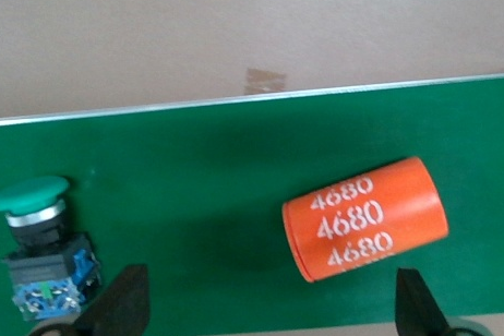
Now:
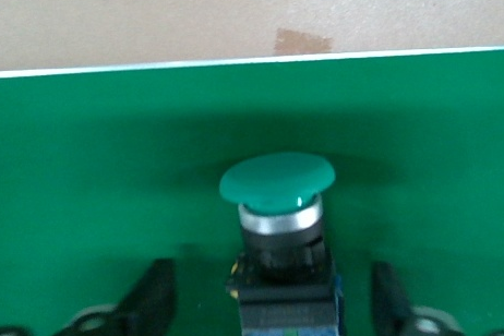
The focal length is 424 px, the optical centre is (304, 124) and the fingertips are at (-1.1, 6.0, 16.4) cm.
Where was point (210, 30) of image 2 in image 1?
[197, 71]
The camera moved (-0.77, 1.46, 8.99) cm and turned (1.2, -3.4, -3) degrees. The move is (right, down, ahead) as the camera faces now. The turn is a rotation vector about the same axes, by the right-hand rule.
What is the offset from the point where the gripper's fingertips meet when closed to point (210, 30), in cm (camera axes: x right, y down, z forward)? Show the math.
In image 1: (197, 71)
Lens distortion: small
Without the rotation = (197, 71) rotated by (-1.2, 3.4, 3) degrees = (226, 76)
Shift in y = 76 − 30 = 46 px
Pixels from centre = 76 − 124 = -48 px
Depth = (focal length × move down − pixels from centre × move ahead) ÷ shift = (424 × 1.46 − (-48) × 8.99) ÷ 46 = (619.04 − (-431.52)) ÷ 46 = 1050.56 ÷ 46 = 22.8 cm
Right of the camera = (x − centre x) × depth ÷ focal length = (210 − 304) × 22.8 ÷ 424 = -5.1 cm
Down from the camera = (y − centre y) × depth ÷ focal length = (30 − 124) × 22.8 ÷ 424 = -5.1 cm
Offset = (right, down, depth) − fingertips = (-5.1, -5.1, 22.8) − (-1.1, 6.0, 16.4) = (-4.0, -11.1, 6.4) cm
Would closing now pinch that exact spot? no
